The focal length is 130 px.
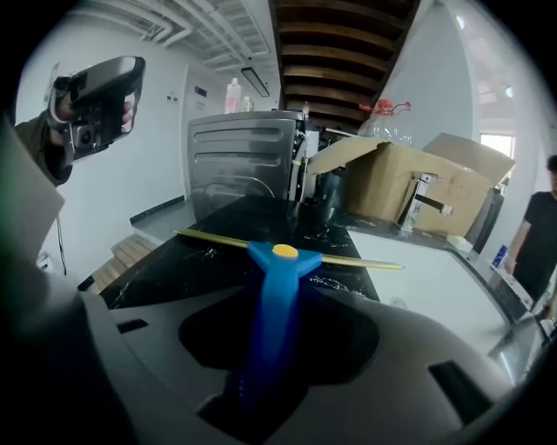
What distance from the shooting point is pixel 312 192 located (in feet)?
3.856

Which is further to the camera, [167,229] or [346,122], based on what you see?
[346,122]

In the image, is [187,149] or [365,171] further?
[187,149]

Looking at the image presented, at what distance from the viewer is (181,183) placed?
5.487 ft

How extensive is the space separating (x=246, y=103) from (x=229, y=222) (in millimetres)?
554

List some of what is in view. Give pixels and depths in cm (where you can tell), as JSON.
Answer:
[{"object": "steel appliance", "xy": [244, 165], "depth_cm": 49.8}, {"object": "open cardboard box", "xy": [410, 187]}, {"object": "thin yellow blade", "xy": [223, 240], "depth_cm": 17.1}, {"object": "squeegee", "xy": [274, 300]}, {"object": "black marble counter", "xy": [209, 268], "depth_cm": 13.2}]

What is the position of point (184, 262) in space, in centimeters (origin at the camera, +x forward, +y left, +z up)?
(13.2, 11.2, -5.0)

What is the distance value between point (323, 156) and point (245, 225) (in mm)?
444

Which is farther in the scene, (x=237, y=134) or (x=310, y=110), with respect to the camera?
(x=310, y=110)

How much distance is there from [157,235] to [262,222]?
1368 mm

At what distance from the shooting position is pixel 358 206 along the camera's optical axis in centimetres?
49.2

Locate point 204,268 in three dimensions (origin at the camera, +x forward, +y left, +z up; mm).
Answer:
(131, 82, -54)

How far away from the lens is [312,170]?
15.12 inches

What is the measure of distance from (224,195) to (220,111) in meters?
2.561

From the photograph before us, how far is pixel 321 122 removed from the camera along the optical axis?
1813 mm

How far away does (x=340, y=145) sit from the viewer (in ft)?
1.603

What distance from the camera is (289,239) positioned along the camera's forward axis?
0.205m

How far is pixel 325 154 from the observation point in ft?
1.647
